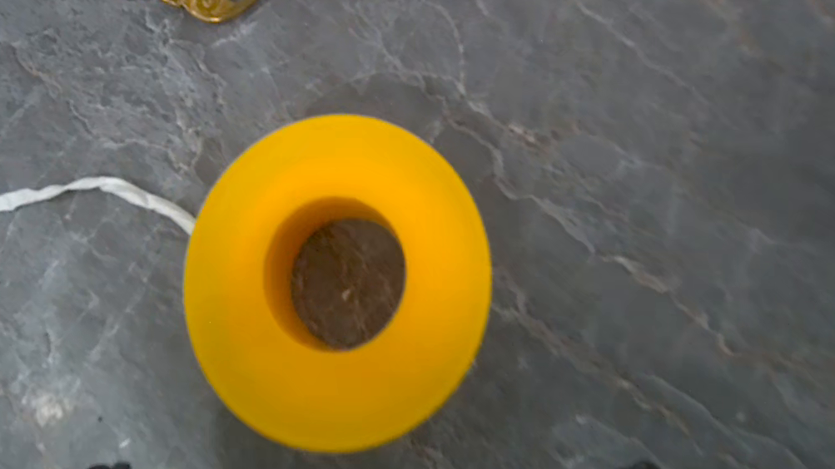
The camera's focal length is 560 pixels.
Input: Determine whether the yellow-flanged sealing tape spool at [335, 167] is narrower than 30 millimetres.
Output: Nope
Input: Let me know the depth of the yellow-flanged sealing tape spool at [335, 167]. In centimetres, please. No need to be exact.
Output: 11 centimetres
